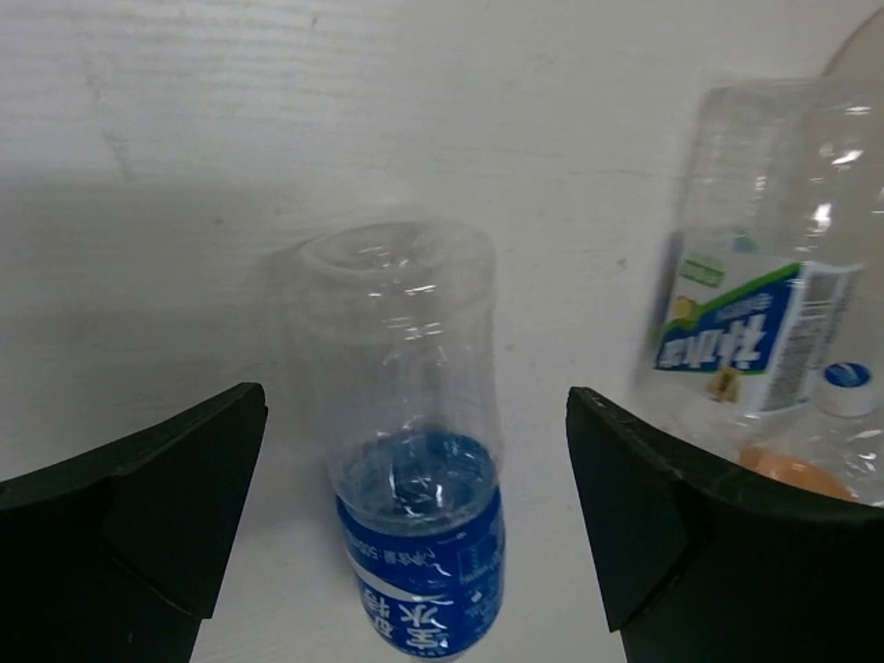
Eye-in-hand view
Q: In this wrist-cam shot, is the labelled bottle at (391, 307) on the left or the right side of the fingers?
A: left
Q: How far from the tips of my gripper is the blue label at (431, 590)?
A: 8.3 centimetres
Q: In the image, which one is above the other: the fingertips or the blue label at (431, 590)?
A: the fingertips
